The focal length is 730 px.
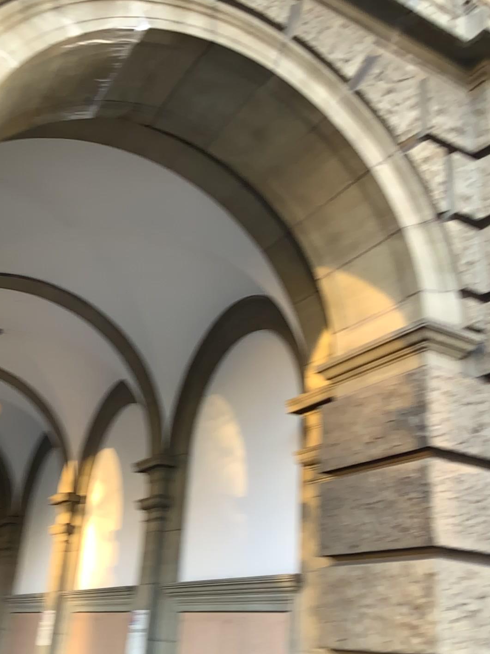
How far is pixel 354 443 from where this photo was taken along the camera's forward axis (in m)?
4.43

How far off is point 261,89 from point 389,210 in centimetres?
105

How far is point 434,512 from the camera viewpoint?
12.1ft

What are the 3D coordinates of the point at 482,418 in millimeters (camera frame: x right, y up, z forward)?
(1339, -516, 4134)

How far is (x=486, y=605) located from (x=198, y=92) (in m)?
3.25

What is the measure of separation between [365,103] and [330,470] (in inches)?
89.1

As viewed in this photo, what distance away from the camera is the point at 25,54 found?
11.0 ft

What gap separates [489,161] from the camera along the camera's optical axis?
15.3 ft

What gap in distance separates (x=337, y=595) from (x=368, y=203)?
2.35m

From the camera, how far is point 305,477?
15.7 ft

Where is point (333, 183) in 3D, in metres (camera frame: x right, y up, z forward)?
(0.56, 0.91, 4.67)

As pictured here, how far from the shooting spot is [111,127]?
4.49m

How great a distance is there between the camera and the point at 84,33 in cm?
355

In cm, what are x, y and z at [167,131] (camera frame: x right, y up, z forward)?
(-50, 126, 474)

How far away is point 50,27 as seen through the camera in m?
3.44

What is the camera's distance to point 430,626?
3.54 m

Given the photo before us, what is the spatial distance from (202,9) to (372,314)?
2.05 m
